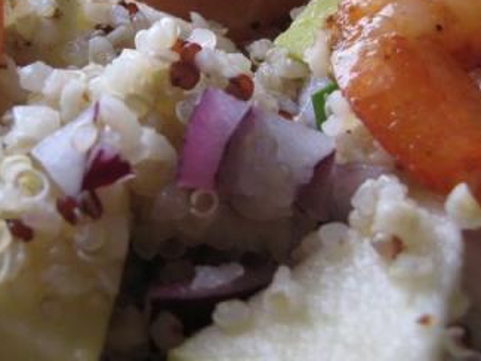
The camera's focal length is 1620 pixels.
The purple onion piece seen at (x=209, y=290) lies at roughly 16.2cm from the camera.
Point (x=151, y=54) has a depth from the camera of 16.7cm.
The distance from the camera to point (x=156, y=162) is 16.2cm.
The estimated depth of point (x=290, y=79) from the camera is 18.4cm.
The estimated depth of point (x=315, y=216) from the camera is 16.8cm.
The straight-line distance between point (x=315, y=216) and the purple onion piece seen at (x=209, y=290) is 1.4cm.
